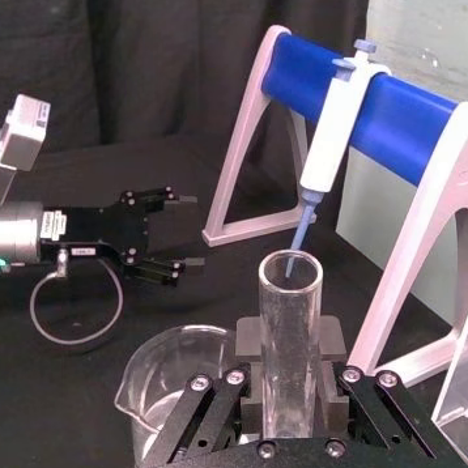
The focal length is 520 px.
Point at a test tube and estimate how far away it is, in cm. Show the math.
Location: (285, 401)
Edge pixels: (262, 343), (318, 343)
Apparent size = 318 - 262 = 56 px
True size ≈ 1.5 cm
Depth = focal length · true size / apparent size = 520 · 1.5 / 56 = 13.9 cm
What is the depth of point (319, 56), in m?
0.514
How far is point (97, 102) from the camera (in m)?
0.881
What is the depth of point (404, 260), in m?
0.400
